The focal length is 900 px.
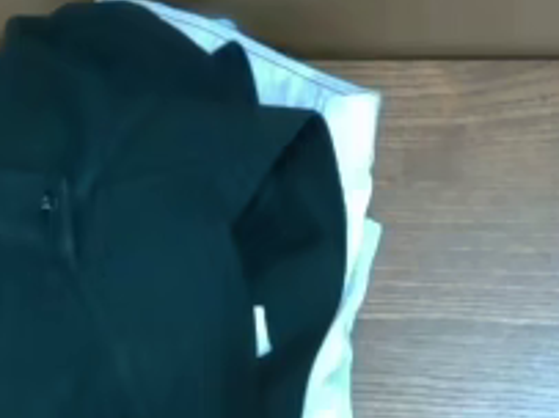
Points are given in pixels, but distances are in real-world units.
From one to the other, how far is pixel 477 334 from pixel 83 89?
10.18 inches

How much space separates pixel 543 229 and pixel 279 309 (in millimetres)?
197

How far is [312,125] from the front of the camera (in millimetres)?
388

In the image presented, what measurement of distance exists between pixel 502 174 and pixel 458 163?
0.084ft

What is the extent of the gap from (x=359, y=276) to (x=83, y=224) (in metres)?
0.19

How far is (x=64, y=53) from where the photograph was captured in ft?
1.28

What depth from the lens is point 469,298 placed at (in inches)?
20.00

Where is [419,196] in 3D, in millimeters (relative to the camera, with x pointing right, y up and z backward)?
(81, 7, -535)

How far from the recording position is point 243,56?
455mm

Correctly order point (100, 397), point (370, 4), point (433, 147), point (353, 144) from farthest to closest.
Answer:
point (433, 147), point (370, 4), point (353, 144), point (100, 397)

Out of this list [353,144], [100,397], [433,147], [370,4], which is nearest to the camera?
[100,397]

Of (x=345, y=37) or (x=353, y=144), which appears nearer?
(x=353, y=144)

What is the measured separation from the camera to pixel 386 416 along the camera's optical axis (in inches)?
19.22

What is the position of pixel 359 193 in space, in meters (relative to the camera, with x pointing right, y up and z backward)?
(0.041, 0.008, -0.474)

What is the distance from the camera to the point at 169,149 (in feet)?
1.15

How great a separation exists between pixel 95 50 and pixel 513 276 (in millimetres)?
263

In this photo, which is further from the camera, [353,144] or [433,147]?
[433,147]

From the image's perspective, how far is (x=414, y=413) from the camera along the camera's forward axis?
0.49 metres

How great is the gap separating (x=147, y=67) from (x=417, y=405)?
23.3 cm

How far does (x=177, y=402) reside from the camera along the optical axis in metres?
0.33

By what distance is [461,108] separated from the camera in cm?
55.3

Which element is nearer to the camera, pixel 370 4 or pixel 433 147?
pixel 370 4

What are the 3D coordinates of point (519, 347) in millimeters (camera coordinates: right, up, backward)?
(128, -75, -495)
